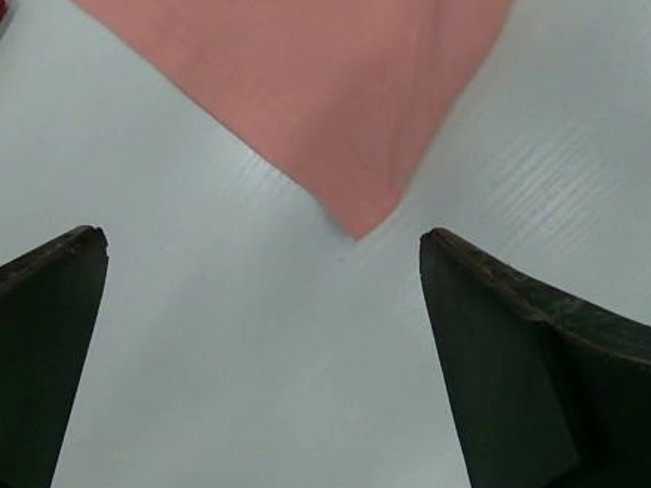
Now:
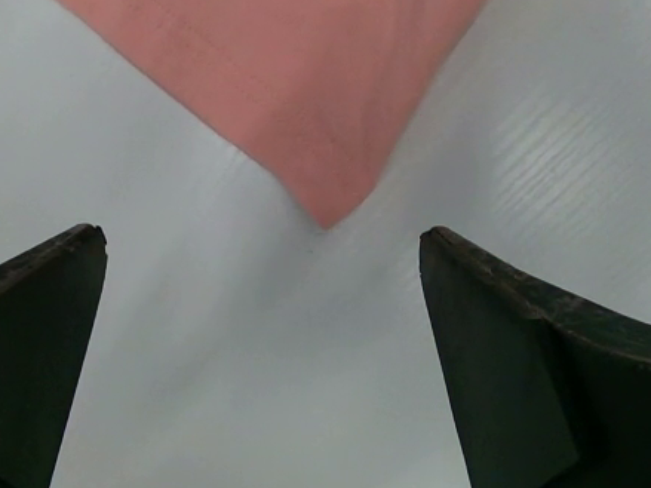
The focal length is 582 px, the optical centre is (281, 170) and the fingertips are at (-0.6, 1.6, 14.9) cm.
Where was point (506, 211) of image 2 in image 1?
[507, 226]
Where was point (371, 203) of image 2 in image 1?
[394, 218]
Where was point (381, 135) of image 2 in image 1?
[403, 160]
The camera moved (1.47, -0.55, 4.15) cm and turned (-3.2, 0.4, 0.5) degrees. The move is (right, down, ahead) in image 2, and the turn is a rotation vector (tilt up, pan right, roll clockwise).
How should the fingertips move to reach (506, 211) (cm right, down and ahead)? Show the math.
In image 1: (507, 226)
Lens distortion: small
With the camera's turn undone = (507, 226) rotated by (3.2, -0.4, -0.5) degrees = (502, 191)
Parallax in y = 191 − 211 = -20 px
Pixels from centre = 191 − 170 = 21 px
Depth = (focal length × move down − pixels from centre × move ahead) ÷ parallax = (582 × (-0.55) − 21 × 4.15) ÷ (-20) = (-320.1 − 87.15) ÷ (-20) = -407.25 ÷ (-20) = 20.4 cm
Right of the camera = (x − centre x) × depth ÷ focal length = (506 − 281) × 20.4 ÷ 582 = 7.9 cm
Down from the camera = (y − centre y) × depth ÷ focal length = (211 − 170) × 20.4 ÷ 582 = 1.4 cm
From the fingertips = (right, down, depth) − fingertips = (7.9, 1.4, 20.4) − (-0.6, 1.6, 14.9) = (8.5, -0.2, 5.5) cm
Between the fingers? no
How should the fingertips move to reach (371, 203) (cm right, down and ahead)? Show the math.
In image 1: (394, 218)
Lens distortion: small
With the camera's turn undone = (394, 218) rotated by (3.2, -0.4, -0.5) degrees = (390, 184)
Parallax in x = 390 − 371 = 19 px
Pixels from centre = 390 − 281 = 109 px
Depth = (focal length × move right − pixels from centre × move ahead) ÷ parallax = (582 × 1.47 − 109 × 4.15) ÷ 19 = (855.54 − 452.35) ÷ 19 = 403.19 ÷ 19 = 21.2 cm
Right of the camera = (x − centre x) × depth ÷ focal length = (371 − 281) × 21.2 ÷ 582 = 3.3 cm
Down from the camera = (y − centre y) × depth ÷ focal length = (203 − 170) × 21.2 ÷ 582 = 1.2 cm
From the fingertips = (right, down, depth) − fingertips = (3.3, 1.2, 21.2) − (-0.6, 1.6, 14.9) = (3.9, -0.4, 6.3) cm
Between the fingers? no
